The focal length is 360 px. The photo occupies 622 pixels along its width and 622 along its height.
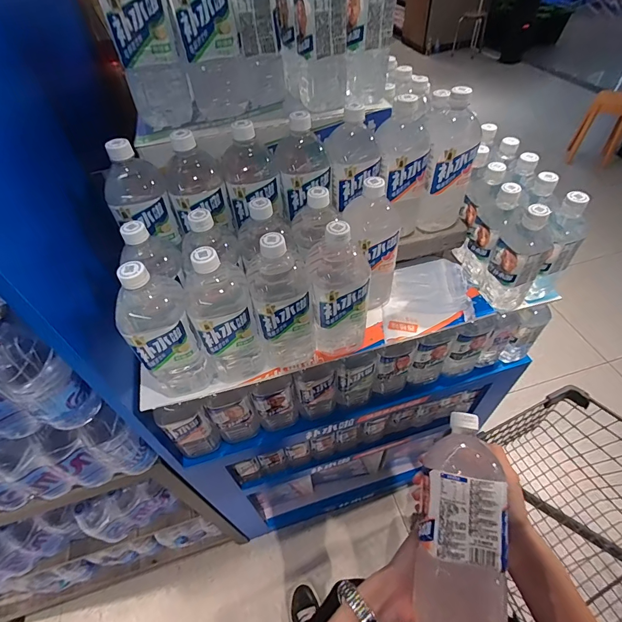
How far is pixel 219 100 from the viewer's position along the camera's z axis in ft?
1.84

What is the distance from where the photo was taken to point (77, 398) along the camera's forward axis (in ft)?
1.53

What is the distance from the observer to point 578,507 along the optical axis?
0.95m

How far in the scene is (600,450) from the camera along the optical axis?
2.889 feet

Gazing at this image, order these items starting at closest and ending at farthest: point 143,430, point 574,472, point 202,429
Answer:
point 143,430 → point 202,429 → point 574,472

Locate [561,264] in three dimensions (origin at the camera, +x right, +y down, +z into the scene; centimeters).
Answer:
(42.4, -7.8, 60.4)

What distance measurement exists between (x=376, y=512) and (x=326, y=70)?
4.622 ft

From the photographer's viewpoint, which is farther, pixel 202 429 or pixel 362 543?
pixel 362 543

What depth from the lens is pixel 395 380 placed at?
2.422 feet

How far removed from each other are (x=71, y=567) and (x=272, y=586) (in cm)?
63.0

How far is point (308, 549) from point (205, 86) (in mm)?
1460

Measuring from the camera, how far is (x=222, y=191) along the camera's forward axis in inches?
20.43

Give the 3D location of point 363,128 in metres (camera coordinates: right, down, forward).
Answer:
(0.078, -0.270, 0.525)

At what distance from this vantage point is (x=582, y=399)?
34.00 inches

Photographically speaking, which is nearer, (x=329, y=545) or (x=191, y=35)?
(x=191, y=35)

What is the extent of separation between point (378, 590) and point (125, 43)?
0.72 metres

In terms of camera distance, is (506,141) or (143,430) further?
(506,141)

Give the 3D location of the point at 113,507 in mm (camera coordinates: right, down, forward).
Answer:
(-455, 451, 818)

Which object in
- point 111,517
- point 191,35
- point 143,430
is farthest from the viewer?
point 111,517

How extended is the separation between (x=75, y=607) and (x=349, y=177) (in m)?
1.61

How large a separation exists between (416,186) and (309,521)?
4.191 feet

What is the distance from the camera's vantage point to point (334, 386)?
69.7 cm

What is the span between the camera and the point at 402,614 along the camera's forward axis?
0.38 metres
